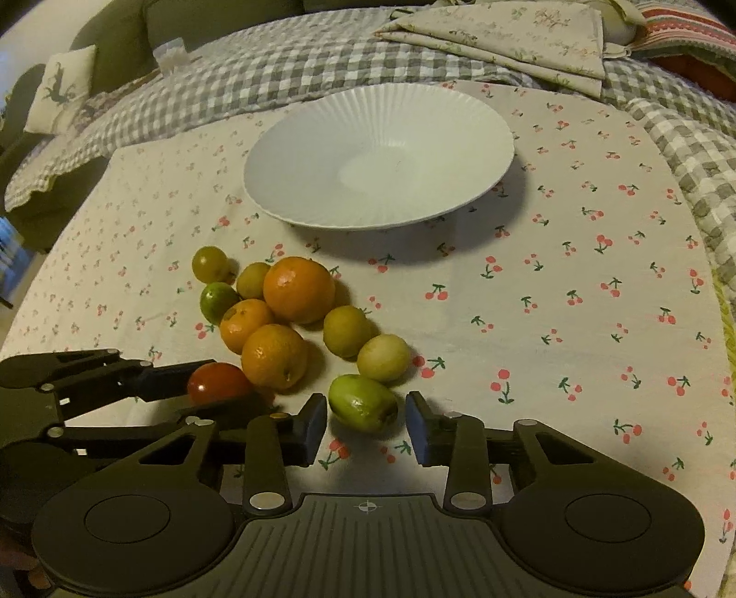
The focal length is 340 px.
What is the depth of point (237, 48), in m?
0.47
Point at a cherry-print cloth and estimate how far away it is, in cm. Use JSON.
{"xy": [563, 301], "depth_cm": 18.3}
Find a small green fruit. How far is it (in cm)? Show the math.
Pixel: (361, 403)
Edges: (328, 391), (396, 417)
Apparent size = √((396 − 328)² + (417 − 391)²) = 73 px
Actual size ≈ 3.5 cm
Distance from the camera = focal length × actual size / apparent size = 340 × 3.5 / 73 = 16.3 cm
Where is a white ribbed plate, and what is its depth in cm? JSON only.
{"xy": [387, 154], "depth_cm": 28.0}
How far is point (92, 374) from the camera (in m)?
0.13
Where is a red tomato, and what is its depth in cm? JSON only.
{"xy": [210, 382], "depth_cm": 16.4}
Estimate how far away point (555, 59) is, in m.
0.28
